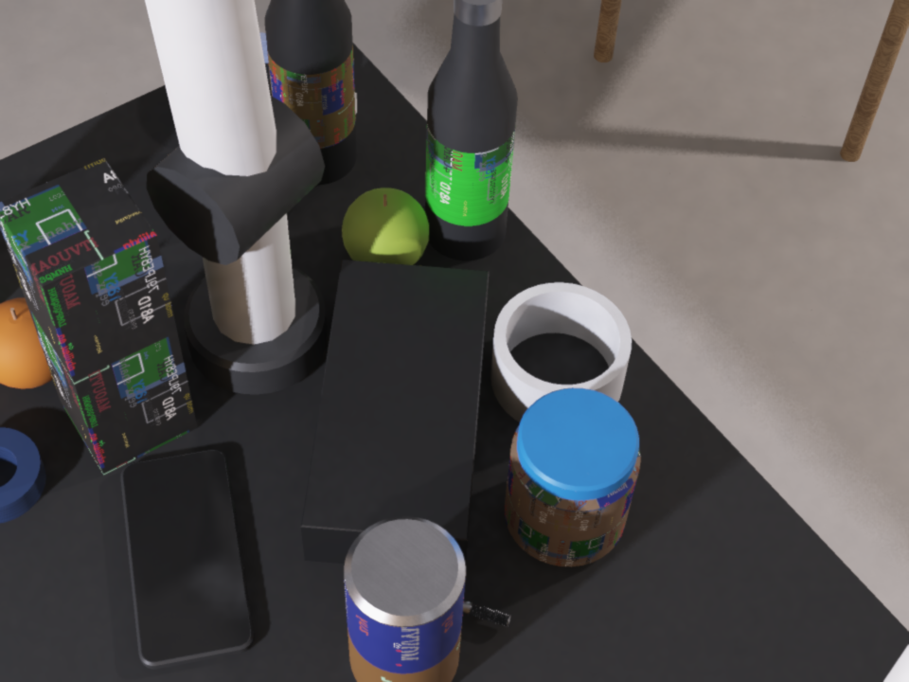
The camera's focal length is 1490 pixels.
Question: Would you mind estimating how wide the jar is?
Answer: ~3.0 inches

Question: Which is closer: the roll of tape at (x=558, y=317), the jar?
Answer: the jar

